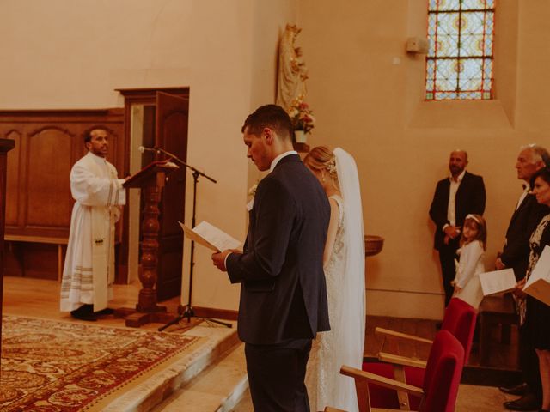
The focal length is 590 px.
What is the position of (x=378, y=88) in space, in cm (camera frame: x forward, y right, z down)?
(709, 124, -140)

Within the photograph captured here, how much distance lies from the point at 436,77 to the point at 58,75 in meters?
4.80

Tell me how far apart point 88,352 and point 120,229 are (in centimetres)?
328

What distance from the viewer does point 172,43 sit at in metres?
7.20

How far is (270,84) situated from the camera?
6102mm

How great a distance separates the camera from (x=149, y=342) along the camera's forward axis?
447 centimetres

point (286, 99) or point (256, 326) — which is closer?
point (256, 326)

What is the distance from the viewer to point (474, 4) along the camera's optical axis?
7289mm

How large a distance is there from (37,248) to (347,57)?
4570 millimetres

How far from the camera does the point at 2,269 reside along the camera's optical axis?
7.39 ft

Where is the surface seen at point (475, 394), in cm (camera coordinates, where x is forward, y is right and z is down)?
(453, 154, 144)

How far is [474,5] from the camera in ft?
23.9

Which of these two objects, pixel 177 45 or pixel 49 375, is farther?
pixel 177 45

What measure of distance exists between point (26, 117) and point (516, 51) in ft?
19.9

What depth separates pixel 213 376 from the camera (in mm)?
4227

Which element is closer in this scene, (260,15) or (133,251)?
(260,15)

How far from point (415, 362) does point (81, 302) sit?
3.23 meters

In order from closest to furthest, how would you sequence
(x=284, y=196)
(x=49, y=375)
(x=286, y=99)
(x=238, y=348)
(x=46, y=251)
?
(x=284, y=196) < (x=49, y=375) < (x=238, y=348) < (x=286, y=99) < (x=46, y=251)

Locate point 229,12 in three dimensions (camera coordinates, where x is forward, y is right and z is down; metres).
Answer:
(5.47, -0.42, -1.79)

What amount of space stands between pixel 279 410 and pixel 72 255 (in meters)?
3.45

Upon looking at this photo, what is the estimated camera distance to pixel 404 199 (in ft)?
23.0

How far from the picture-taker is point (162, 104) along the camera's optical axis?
5.84 metres

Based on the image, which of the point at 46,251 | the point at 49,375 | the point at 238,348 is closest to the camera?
the point at 49,375
